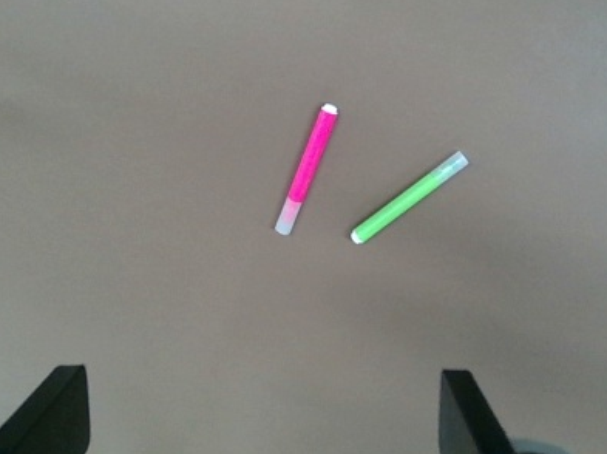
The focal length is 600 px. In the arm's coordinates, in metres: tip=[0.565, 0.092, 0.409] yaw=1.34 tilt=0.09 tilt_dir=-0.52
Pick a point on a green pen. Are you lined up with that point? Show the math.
Green pen: at (456, 162)
Spot straight below the gripper: (306, 141)
Gap right in the picture ≈ 0.140 m
Gap up in the picture ≈ -0.022 m
Picture right, in the arm's axes = (cos(yaw), sin(yaw)) = (cos(1.34), sin(1.34)) = (0.229, 0.973)
Picture up, in the arm's axes = (-sin(yaw), cos(yaw)) = (-0.973, 0.229)
Move = gap right × picture right + gap up × picture up = 0.140 × (0.229, 0.973) + (-0.022) × (-0.973, 0.229) = (0.053, 0.131) m
New position = tip + move = (0.565, 0.092) + (0.053, 0.131) = (0.618, 0.223) m
Length of the move = √(0.053² + 0.131²) = 0.141 m
Lined up (within 0.02 m)? 0.141 ≥ 0.02, so no
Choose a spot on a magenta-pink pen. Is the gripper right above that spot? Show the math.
Magenta-pink pen: at (326, 121)
Spot straight below the gripper: (306, 141)
Gap right in the picture ≈ 0.018 m
Gap up in the picture ≈ 0.019 m
Picture right, in the arm's axes = (cos(yaw), sin(yaw)) = (cos(1.34), sin(1.34)) = (0.229, 0.973)
Picture up, in the arm's axes = (-sin(yaw), cos(yaw)) = (-0.973, 0.229)
Move = gap right × picture right + gap up × picture up = 0.018 × (0.229, 0.973) + 0.019 × (-0.973, 0.229) = (-0.014, 0.022) m
New position = tip + move = (0.565, 0.092) + (-0.014, 0.022) = (0.551, 0.114) m
Length of the move = √((-0.014)² + 0.022²) = 0.026 m
Lined up (within 0.02 m)? 0.026 ≥ 0.02, so no
